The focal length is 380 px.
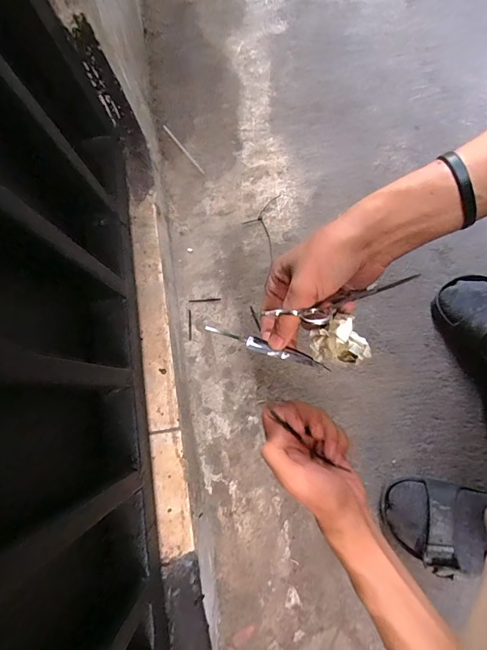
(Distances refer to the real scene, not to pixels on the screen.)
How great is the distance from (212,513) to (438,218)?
1.477 ft

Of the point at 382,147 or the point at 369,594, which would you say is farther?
the point at 382,147

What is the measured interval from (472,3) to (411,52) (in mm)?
155

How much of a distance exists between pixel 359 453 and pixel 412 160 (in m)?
0.458

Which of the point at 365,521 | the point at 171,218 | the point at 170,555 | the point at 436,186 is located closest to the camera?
the point at 436,186

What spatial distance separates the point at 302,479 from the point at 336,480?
0.133 feet

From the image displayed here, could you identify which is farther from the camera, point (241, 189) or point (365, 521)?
point (241, 189)

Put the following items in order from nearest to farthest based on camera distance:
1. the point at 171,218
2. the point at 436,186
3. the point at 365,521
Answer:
the point at 436,186 → the point at 365,521 → the point at 171,218

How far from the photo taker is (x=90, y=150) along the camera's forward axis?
1.443ft

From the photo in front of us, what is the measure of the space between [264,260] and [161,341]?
0.209m

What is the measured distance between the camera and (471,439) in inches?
20.82

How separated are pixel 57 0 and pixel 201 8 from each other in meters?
0.453

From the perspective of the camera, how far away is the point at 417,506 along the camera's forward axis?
0.475 metres

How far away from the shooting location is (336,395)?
0.541m

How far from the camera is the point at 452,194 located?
0.294m

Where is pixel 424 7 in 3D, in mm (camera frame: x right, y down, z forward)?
(318, -555, 663)

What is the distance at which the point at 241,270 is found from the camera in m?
0.577

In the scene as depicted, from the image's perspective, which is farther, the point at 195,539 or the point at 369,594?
the point at 195,539

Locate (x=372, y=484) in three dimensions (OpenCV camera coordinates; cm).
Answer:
(17.8, 22.0, 52.4)

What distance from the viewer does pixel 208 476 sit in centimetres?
52.2

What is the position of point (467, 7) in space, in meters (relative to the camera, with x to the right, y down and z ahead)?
(0.389, -0.551, 0.658)

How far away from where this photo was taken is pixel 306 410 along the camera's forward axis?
395 mm

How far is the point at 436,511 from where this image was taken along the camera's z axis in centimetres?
46.5
